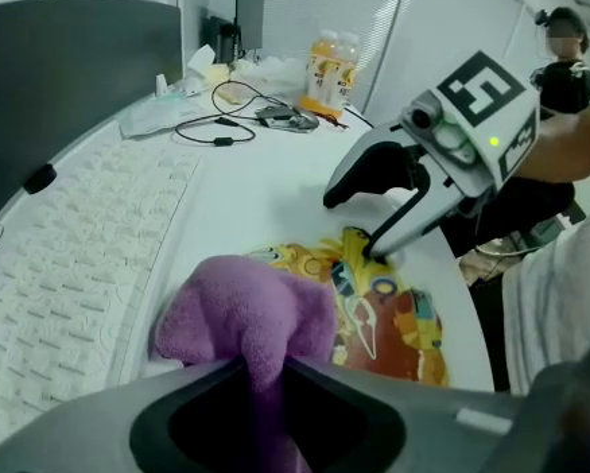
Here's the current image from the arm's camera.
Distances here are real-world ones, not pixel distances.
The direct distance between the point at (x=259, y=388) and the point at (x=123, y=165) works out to 0.225 m.
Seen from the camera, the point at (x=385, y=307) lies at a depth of 0.163 m.
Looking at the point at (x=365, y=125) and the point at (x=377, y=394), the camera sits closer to the point at (x=377, y=394).
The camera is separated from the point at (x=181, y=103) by 0.355 m.
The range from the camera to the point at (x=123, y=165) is 0.155 m.
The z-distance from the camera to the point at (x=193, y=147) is 0.263 m.
